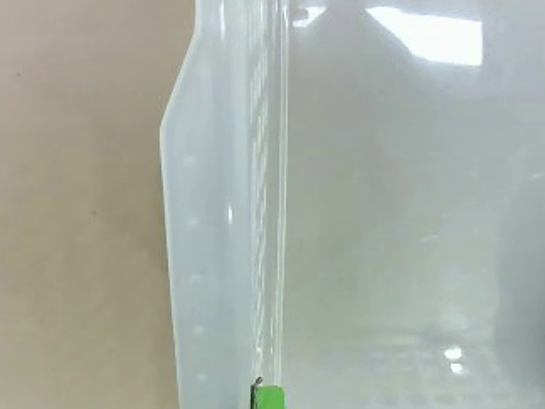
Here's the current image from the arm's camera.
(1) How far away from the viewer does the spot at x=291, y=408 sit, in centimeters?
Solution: 22.0 centimeters
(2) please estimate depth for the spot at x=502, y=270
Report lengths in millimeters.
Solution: 200 millimeters
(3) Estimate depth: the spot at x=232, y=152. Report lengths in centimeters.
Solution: 9.4 centimeters
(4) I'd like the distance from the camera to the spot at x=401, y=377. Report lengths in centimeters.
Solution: 21.6 centimeters
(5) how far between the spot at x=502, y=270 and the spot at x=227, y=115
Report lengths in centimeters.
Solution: 14.2 centimeters
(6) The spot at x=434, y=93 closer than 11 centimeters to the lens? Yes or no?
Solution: no
